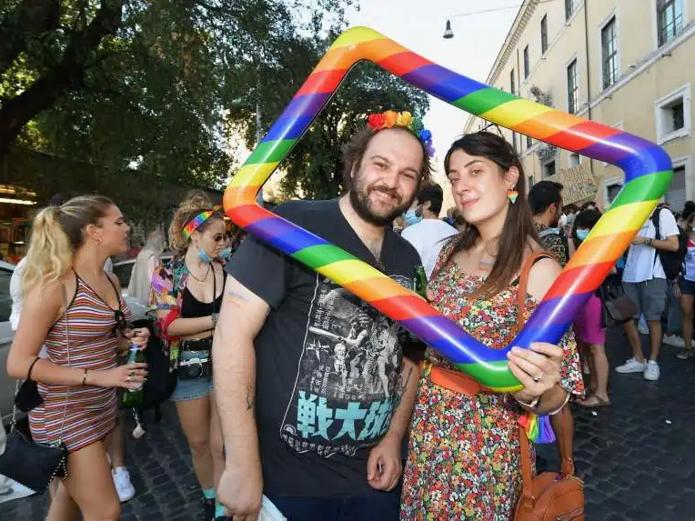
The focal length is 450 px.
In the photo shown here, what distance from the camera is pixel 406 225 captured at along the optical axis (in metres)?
6.78

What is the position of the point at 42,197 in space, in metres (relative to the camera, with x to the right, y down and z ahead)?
(-6.32, -1.30, 9.37)

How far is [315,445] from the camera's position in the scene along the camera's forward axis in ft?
5.24

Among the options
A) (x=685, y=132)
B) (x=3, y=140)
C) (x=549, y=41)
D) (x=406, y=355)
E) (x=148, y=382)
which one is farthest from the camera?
(x=549, y=41)

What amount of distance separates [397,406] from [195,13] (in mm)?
8955

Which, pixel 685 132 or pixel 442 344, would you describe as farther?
pixel 685 132

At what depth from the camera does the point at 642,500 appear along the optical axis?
3260mm

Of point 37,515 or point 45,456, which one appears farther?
point 37,515

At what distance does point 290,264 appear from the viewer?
5.24 ft

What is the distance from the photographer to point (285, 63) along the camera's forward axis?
31.0ft

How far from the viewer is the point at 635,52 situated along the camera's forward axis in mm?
14340

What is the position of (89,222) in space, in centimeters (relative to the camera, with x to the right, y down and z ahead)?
(-143, -21, 251)

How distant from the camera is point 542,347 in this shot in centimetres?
120

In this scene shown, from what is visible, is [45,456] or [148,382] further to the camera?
[148,382]

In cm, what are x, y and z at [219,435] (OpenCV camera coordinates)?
(-83, 115, 296)

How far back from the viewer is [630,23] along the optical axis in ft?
47.4

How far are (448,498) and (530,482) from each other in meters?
0.29

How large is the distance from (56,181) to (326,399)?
33.1 feet

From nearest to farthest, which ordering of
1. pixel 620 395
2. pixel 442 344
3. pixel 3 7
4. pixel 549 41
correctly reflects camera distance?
pixel 442 344, pixel 620 395, pixel 3 7, pixel 549 41

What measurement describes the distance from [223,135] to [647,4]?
12.8 m

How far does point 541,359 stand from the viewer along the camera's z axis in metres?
1.20

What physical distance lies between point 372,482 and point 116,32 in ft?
31.2

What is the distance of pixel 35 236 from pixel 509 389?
2.41m
